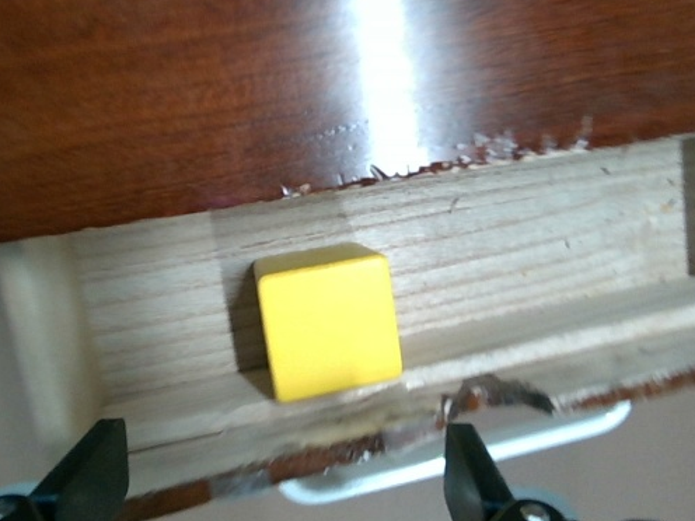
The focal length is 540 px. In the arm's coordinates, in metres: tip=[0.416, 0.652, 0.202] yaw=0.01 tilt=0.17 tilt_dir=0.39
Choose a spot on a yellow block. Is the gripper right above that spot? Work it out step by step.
Yellow block: pixel (328, 307)
Spot straight below the gripper: (280, 391)
Error right in the image: about 0.018 m
Error up in the image: about 0.032 m
Image right, in the arm's axes = (cos(yaw), sin(yaw)) = (cos(0.01), sin(0.01)) = (1.000, 0.010)
Image up, in the arm's axes = (-sin(yaw), cos(yaw)) = (-0.010, 1.000)
Move = error right * image right + error up * image up = 0.018 * (1.000, 0.010) + 0.032 * (-0.010, 1.000) = (0.018, 0.032) m
New position = tip + move = (0.416, 0.652) + (0.018, 0.032) = (0.434, 0.684) m
Length of the move = sqrt(0.018^2 + 0.032^2) = 0.037 m
Lined up (within 0.02 m)? 0.037 >= 0.02, so no
